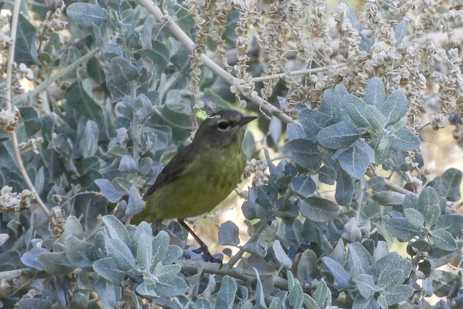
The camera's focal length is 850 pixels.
Estimate how far from the lens the small songbird is.
Options: 21.1 centimeters | 46.3 centimeters
46.3 centimeters
Range to point (167, 253)?
Options: 29.1 centimeters | 12.8 centimeters | 19.3 centimeters
29.1 centimeters
How far does point (172, 204) lie from the point of view of this shot?
Options: 189.6 centimeters | 93.3 centimeters | 46.0 centimeters | 22.6 centimeters
46.0 centimeters
Where along the depth axis is point (87, 152), counting from the camera?
Options: 53.9 centimeters | 26.6 centimeters | 76.7 centimeters | 37.9 centimeters
37.9 centimeters
Depth of point (359, 149) from the viewer?
Options: 42.2 centimeters | 85.9 centimeters | 60.2 centimeters | 29.6 centimeters
29.6 centimeters
How far is point (167, 253) away from the small songbird at (198, 173)?
Options: 7.9 centimeters | 3.6 centimeters | 1.6 centimeters | 17.3 centimeters
17.3 centimeters
I need the actual distance from point (359, 149) to point (87, 152), not the on-screen one.
Options: 21.1 centimeters | 8.9 centimeters | 13.7 centimeters
13.7 centimeters
